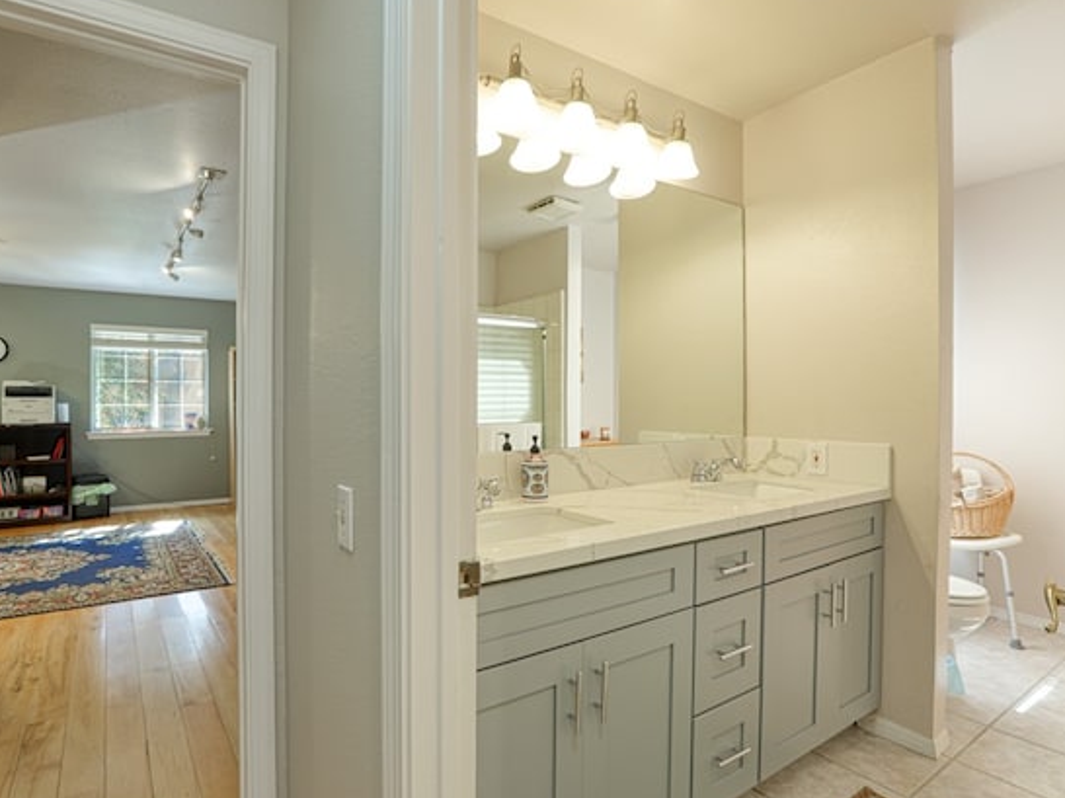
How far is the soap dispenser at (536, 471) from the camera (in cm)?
189.3
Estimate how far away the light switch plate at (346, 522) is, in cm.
104.8
